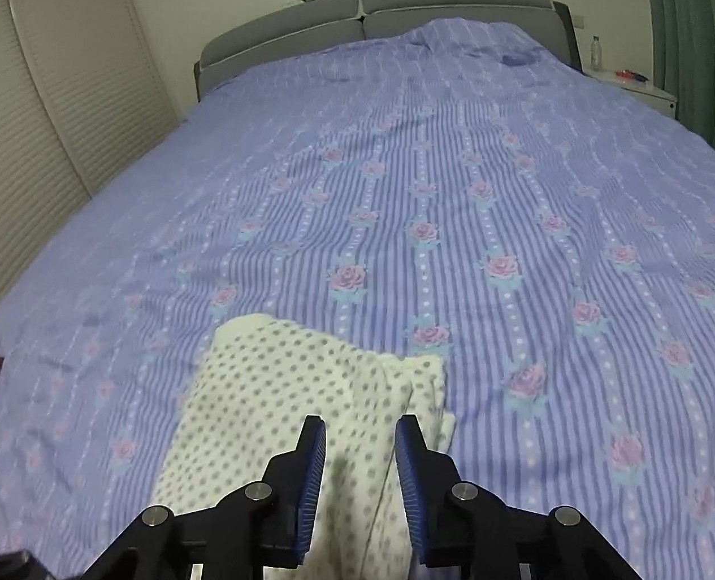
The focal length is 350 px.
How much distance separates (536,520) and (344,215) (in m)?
0.267

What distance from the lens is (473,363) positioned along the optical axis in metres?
0.173

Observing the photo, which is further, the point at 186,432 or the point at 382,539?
the point at 186,432

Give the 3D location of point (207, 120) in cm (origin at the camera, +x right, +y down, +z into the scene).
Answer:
(-48.4, -57.1, 98.0)

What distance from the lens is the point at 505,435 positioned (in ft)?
0.467

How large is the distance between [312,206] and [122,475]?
272 mm

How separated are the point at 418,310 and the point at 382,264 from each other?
1.90 inches

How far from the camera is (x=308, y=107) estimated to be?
66.0 centimetres

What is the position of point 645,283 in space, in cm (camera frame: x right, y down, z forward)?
(19.1, -1.1, 17.5)

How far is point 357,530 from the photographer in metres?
0.119

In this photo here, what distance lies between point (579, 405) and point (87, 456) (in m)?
0.328

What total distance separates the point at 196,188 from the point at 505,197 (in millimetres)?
401

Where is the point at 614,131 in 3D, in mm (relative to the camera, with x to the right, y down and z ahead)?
(353, -236, 354)

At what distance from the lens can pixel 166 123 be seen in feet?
5.983

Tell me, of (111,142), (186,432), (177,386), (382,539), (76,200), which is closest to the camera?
(382,539)

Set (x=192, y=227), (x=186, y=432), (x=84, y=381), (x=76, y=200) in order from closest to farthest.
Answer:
(x=186, y=432) < (x=84, y=381) < (x=192, y=227) < (x=76, y=200)

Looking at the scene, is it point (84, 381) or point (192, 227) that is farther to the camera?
point (192, 227)

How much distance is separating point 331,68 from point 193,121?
538mm

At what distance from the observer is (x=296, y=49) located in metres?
1.319

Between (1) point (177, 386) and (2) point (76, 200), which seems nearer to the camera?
(1) point (177, 386)

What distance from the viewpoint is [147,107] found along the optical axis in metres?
1.640

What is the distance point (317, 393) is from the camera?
0.168 m

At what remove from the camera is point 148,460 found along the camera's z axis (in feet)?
0.581
